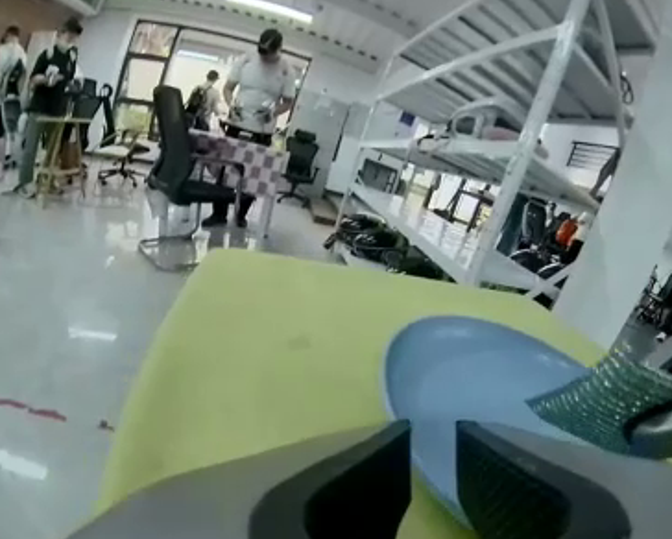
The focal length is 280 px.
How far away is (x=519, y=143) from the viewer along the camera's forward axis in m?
0.654

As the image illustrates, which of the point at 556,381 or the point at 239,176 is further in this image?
the point at 239,176

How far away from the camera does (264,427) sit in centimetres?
16.2

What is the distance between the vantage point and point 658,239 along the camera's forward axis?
0.578 metres

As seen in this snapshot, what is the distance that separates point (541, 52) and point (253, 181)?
1.866 metres

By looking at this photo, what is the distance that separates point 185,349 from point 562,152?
376.48 inches

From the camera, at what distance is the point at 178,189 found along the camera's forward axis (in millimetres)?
1534

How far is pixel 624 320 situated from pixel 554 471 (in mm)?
1272

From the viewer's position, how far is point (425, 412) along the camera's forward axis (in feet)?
0.621

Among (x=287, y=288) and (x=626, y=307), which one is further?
(x=626, y=307)

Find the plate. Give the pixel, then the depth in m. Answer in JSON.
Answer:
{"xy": [497, 375], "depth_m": 0.232}

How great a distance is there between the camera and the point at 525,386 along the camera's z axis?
21.9 cm

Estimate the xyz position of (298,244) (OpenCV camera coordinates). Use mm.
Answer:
(-376, -245, 2856)

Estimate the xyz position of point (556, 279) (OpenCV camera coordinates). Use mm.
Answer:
(972, 34, 985)

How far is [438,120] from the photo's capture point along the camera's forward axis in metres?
2.281

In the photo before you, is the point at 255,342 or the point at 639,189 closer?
the point at 255,342

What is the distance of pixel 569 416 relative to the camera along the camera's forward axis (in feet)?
0.356

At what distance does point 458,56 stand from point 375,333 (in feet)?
7.906
